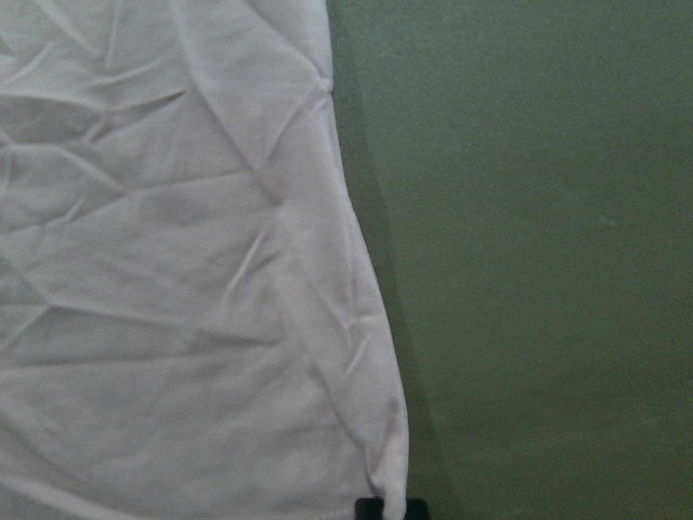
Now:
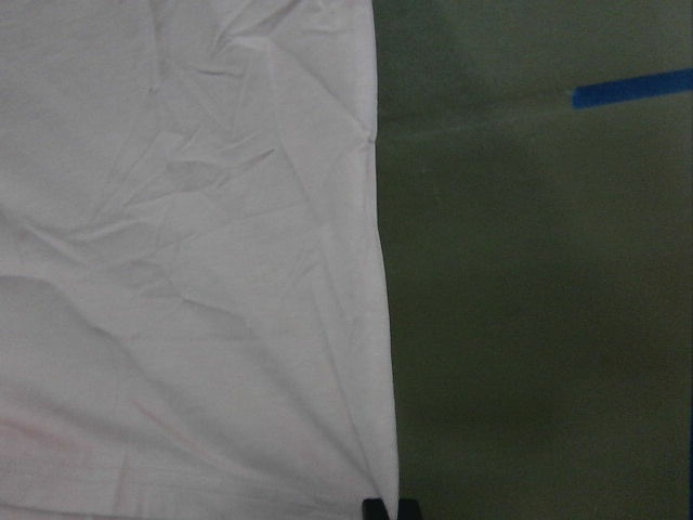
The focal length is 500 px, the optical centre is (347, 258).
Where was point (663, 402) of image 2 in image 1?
out of view
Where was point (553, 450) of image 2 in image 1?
out of view
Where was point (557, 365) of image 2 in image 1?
out of view
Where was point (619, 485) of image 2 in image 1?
out of view
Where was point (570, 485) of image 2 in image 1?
out of view
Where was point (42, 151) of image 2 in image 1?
out of view
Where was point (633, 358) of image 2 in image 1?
out of view
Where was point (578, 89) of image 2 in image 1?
out of view
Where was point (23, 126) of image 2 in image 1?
out of view
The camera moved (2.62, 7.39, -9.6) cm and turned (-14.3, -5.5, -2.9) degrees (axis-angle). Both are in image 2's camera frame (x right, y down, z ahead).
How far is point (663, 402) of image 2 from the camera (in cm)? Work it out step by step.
Same point in image 1: out of view, so can't triangulate
Depth by eye ≈ 26.3 cm
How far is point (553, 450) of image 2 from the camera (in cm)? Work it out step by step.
Same point in image 1: out of view, so can't triangulate
Depth by eye ≈ 27.6 cm
